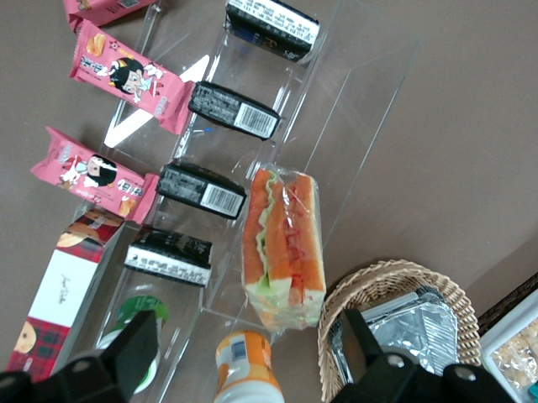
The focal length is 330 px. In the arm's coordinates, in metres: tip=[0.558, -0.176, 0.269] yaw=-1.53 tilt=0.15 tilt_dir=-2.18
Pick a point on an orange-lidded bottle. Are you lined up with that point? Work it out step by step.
Orange-lidded bottle: pixel (246, 363)
Spot straight below the gripper: (249, 285)
Error right in the picture ≈ -0.004 m
Error up in the picture ≈ -0.095 m
Picture right, in the arm's axes = (cos(yaw), sin(yaw)) = (cos(-1.53), sin(-1.53)) = (0.041, -0.999)
Picture up, in the arm's axes = (-sin(yaw), cos(yaw)) = (0.999, 0.041)
Move = error right × picture right + error up × picture up = -0.004 × (0.041, -0.999) + (-0.095) × (0.999, 0.041) = (-0.095, 0.000) m
Target = tip + move = (0.558, -0.176) + (-0.095, 0.000) = (0.463, -0.176) m
Length of the move = √((-0.095)² + 0.000²) = 0.095 m
Lined up (within 0.02 m)? 0.095 ≥ 0.02, so no
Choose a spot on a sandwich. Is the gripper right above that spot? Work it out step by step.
Sandwich: pixel (283, 244)
Spot straight below the gripper: (249, 285)
Error right in the picture ≈ 0.022 m
Error up in the picture ≈ 0.017 m
Picture right, in the arm's axes = (cos(yaw), sin(yaw)) = (cos(-1.53), sin(-1.53)) = (0.041, -0.999)
Picture up, in the arm's axes = (-sin(yaw), cos(yaw)) = (0.999, 0.041)
Move = error right × picture right + error up × picture up = 0.022 × (0.041, -0.999) + 0.017 × (0.999, 0.041) = (0.018, -0.021) m
Target = tip + move = (0.558, -0.176) + (0.018, -0.021) = (0.576, -0.197) m
Length of the move = √(0.018² + (-0.021)²) = 0.028 m
Lined up (within 0.02 m)? 0.028 ≥ 0.02, so no
